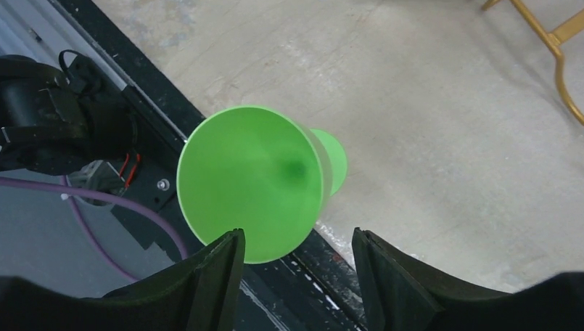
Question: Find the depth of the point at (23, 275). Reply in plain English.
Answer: The camera sees the point at (23, 275) at a depth of 0.432m.

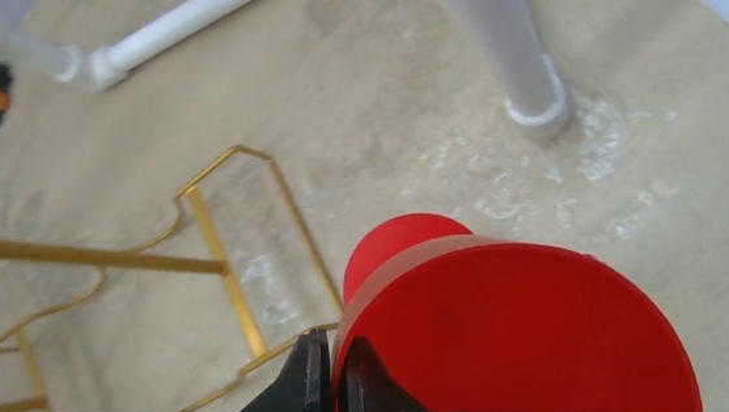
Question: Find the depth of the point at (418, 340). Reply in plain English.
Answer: The camera sees the point at (418, 340) at a depth of 0.152m.

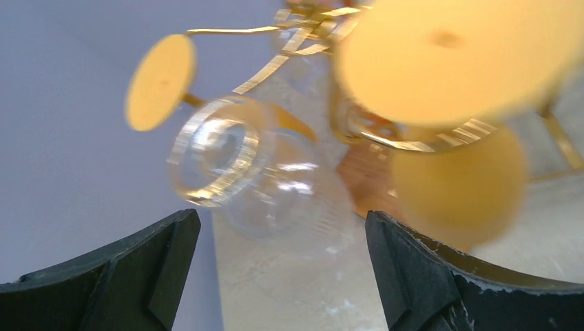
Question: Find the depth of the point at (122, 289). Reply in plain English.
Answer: The camera sees the point at (122, 289) at a depth of 0.082m.

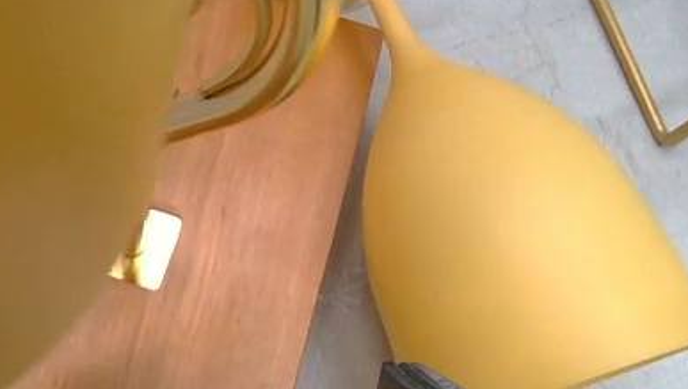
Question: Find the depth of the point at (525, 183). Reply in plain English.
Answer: The camera sees the point at (525, 183) at a depth of 0.217m.

